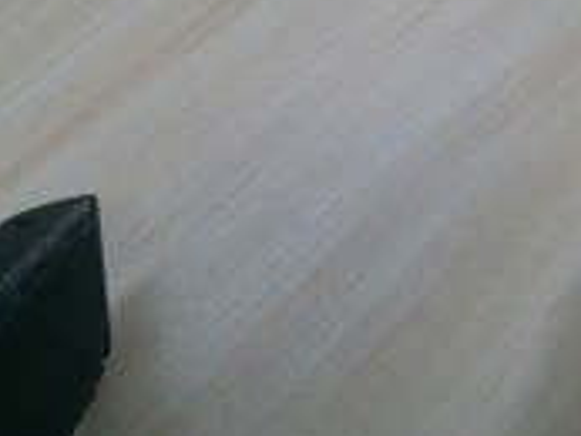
(1) closest to cam between the point at <246, 239> and the point at <38, 384>?
Solution: The point at <38, 384>.
(2) Please give distance of the point at <92, 78> from the point at <290, 115>. Answer in centimetres.
Solution: Approx. 3.7 cm.
(3) What's the z-distance of the point at <448, 410> from the camera in centimetres?
Solution: Approx. 10.4 cm.
(4) Estimate how far from the lens the point at <354, 129> is. Answer in centimetres.
Solution: Approx. 12.5 cm.
